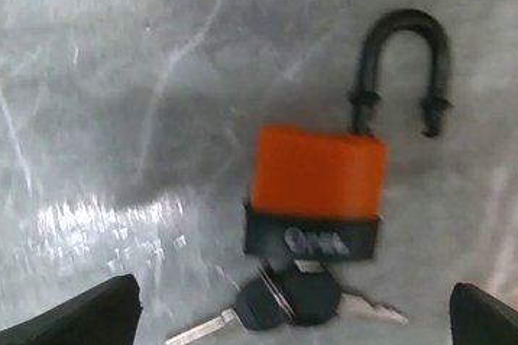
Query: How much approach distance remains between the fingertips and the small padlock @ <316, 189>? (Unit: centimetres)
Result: around 4.2 cm
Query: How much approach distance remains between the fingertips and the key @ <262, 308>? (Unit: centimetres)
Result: around 2.8 cm
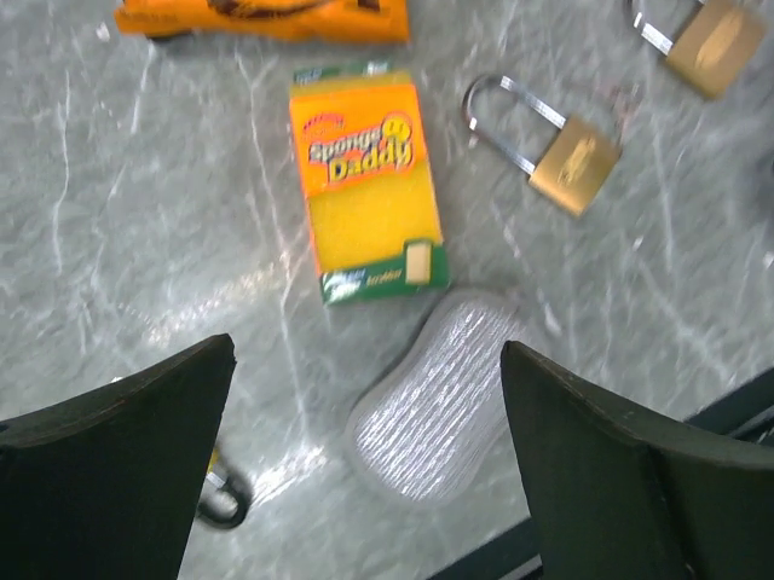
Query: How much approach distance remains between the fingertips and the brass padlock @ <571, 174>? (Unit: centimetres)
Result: around 19.0 cm
